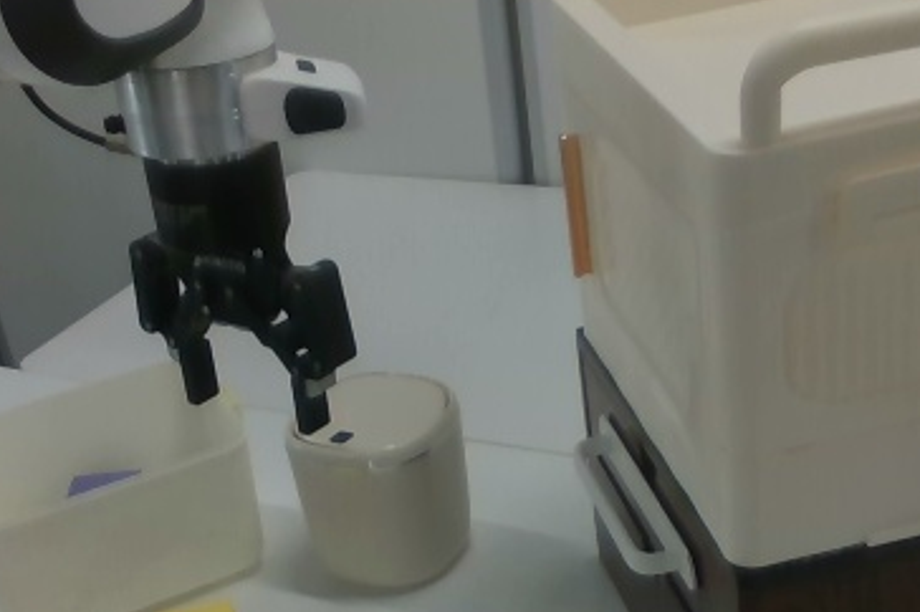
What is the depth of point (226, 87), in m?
0.791
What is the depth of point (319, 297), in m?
0.844
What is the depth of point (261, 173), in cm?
83.0
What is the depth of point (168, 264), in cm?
90.6
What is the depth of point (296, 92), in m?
0.806
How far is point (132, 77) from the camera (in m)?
0.791
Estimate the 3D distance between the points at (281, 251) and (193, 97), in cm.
10.3
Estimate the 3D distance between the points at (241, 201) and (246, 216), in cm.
0.9
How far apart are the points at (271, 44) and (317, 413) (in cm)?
20.4
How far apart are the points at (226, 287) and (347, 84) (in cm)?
13.2
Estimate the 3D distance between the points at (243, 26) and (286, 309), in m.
0.165
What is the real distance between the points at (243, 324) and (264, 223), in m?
0.066
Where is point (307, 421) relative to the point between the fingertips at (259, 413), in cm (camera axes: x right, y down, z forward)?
3.3, 0.7, -3.7
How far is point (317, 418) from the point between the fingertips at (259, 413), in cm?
5.7
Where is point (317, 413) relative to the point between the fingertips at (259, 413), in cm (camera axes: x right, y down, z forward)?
3.9, 0.3, -4.2
